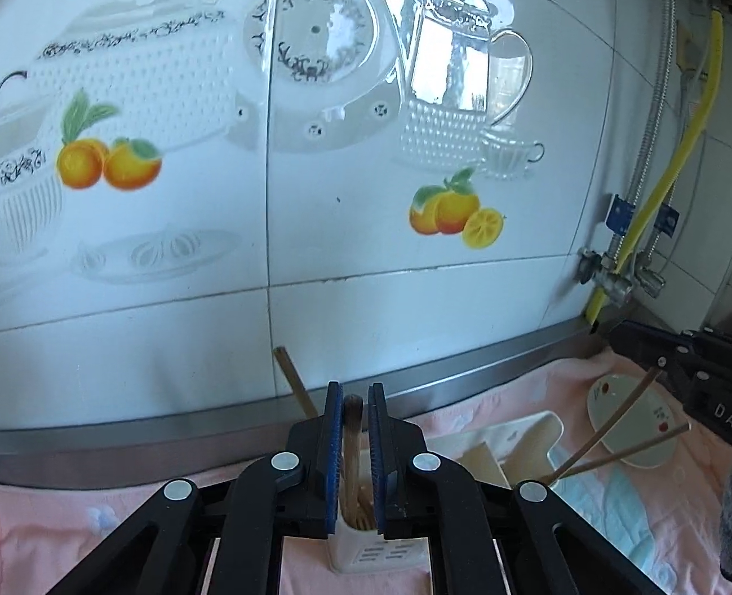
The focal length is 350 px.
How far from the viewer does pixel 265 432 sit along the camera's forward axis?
0.265 m

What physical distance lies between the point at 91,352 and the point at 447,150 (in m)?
0.290

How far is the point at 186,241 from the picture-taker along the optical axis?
0.606 ft

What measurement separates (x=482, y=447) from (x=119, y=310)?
0.285 meters

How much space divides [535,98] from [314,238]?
213mm

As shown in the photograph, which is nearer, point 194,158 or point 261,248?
point 194,158

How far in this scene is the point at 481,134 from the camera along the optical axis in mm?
226

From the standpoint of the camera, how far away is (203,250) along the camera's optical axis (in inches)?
7.57

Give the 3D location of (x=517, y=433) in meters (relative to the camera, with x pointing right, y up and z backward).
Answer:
(0.130, -0.116, -0.261)

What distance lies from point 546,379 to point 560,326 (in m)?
0.076

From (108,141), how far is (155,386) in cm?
18.0

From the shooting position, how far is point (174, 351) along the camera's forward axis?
0.719 feet

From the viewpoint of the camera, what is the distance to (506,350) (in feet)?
1.229

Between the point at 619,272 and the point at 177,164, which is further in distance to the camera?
the point at 619,272

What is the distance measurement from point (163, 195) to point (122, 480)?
25.6 centimetres

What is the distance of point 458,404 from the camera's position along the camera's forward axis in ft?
1.171

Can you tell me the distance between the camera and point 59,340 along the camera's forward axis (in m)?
0.171

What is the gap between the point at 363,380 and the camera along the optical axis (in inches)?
12.31

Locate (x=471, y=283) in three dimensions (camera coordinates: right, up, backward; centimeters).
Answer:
(9.7, 1.3, -30.9)

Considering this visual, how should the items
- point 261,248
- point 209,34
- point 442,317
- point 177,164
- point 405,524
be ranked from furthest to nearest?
1. point 442,317
2. point 261,248
3. point 177,164
4. point 209,34
5. point 405,524

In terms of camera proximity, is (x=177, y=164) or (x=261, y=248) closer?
(x=177, y=164)

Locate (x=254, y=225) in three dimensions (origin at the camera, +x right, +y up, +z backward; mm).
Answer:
(-67, 44, -198)

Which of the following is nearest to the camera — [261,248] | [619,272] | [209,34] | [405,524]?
[405,524]
